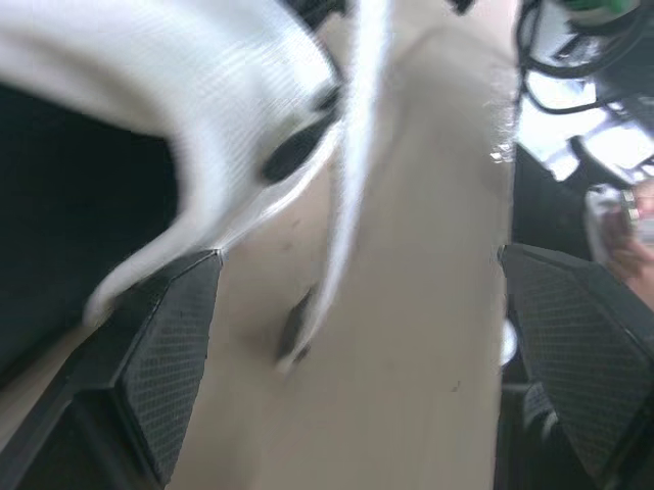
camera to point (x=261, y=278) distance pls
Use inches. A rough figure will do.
Somewhere near 5 in.

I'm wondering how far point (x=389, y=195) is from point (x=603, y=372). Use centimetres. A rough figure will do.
Looks like 13 cm.

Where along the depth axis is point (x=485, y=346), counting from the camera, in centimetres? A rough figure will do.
I'd say 17 cm.

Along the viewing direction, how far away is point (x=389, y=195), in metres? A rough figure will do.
0.19 m or so.

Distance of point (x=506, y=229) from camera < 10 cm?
No.

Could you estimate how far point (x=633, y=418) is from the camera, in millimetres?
Looks like 59 mm.

